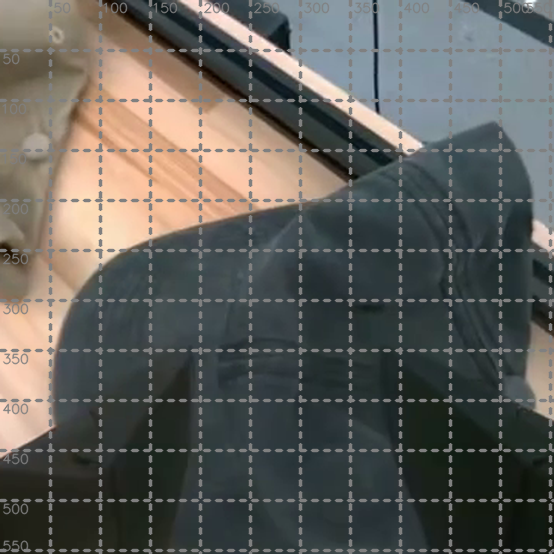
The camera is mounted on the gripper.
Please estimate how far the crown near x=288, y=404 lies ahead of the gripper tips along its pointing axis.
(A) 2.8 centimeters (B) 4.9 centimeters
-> B
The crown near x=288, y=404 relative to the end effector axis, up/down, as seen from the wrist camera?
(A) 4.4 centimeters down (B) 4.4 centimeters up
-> A
